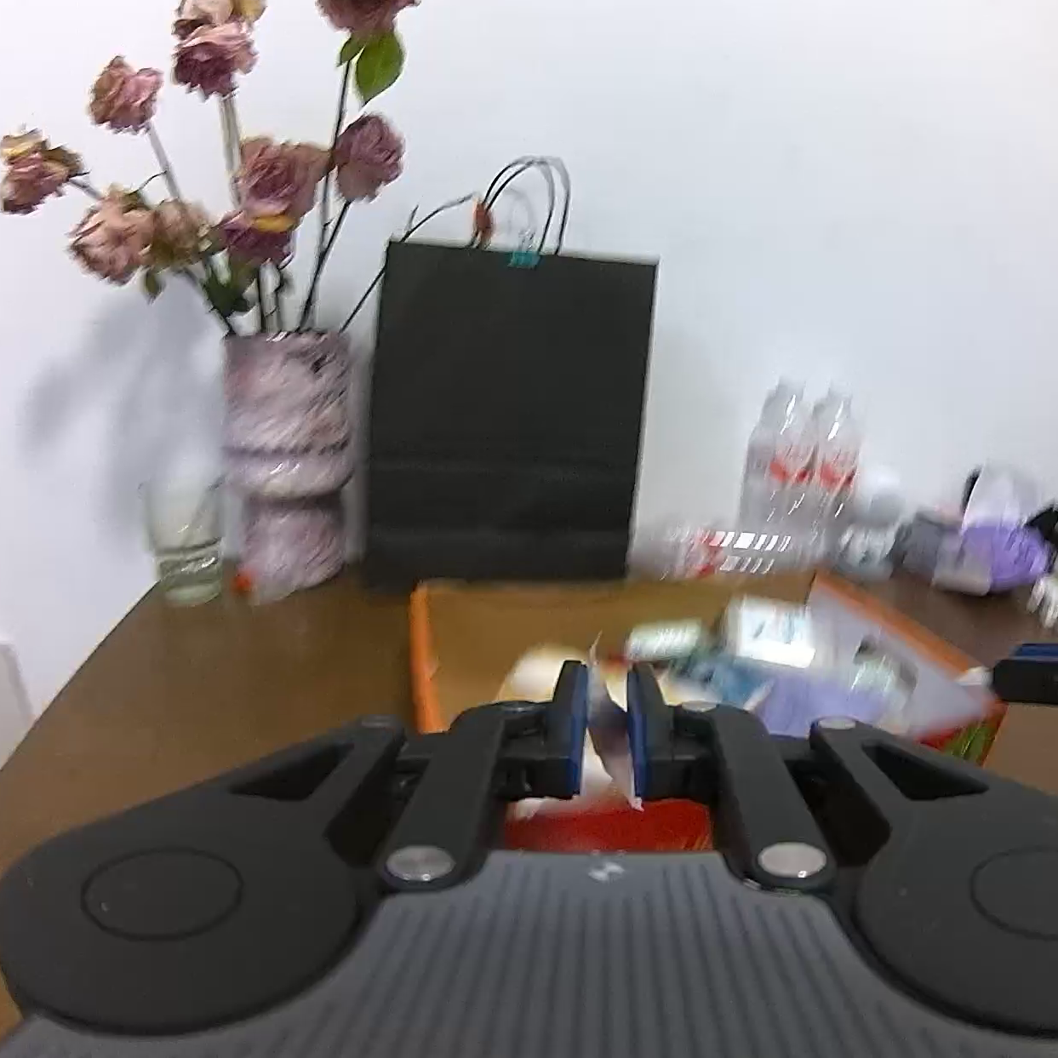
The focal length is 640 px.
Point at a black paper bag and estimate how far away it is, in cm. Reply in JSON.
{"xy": [508, 416], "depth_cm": 57.5}
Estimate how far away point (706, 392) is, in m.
0.74
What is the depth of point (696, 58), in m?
0.61
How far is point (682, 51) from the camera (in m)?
0.60
